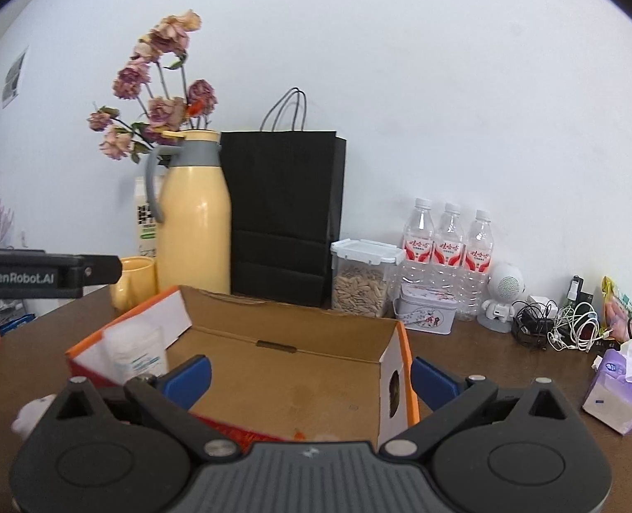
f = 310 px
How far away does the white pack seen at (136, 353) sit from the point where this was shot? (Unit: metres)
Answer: 0.253
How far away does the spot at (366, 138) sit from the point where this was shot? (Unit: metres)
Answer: 0.601
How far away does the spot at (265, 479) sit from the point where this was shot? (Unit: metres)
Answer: 0.043
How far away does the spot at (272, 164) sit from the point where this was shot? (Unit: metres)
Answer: 0.559
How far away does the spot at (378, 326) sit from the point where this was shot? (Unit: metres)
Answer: 0.387
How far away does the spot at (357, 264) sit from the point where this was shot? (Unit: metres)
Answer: 0.524
